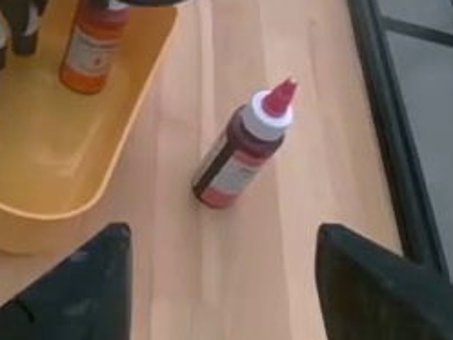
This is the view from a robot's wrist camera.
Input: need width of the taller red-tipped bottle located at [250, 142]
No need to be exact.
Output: about 3 centimeters
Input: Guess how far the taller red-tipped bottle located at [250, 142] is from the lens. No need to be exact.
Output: about 36 centimeters
